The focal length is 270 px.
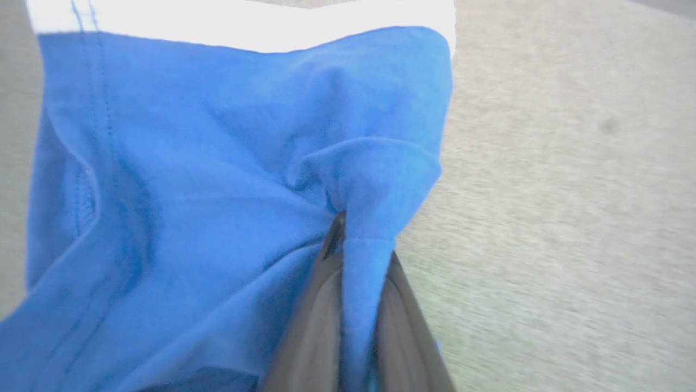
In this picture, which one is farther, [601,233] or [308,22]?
[308,22]

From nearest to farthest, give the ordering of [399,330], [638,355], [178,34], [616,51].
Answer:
[399,330] < [638,355] < [178,34] < [616,51]

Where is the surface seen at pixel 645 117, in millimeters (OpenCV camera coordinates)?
(183, -48, 156)

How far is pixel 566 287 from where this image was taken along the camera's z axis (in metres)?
0.13

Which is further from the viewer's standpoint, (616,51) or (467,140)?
(616,51)

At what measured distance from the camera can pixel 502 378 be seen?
0.12 m

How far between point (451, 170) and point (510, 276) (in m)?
0.06

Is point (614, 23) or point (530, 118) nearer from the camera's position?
point (530, 118)

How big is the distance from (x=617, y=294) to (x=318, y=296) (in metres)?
0.15

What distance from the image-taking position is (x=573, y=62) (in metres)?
0.17

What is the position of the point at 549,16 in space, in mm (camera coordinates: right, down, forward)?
(145, -129, 186)

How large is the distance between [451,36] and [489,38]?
0.03m

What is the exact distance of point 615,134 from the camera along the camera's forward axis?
15.2cm

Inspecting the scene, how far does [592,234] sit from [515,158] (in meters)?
0.05

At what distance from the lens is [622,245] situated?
5.18 inches

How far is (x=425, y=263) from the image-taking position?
13.1cm

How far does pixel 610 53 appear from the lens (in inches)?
6.85

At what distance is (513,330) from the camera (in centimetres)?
12.2

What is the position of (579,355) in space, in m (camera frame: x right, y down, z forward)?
(0.106, 0.073, 0.118)

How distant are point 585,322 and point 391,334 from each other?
121mm

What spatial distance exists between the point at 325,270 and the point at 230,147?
0.09 m

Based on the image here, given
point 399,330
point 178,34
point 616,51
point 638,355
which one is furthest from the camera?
point 616,51

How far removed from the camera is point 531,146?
5.85 inches
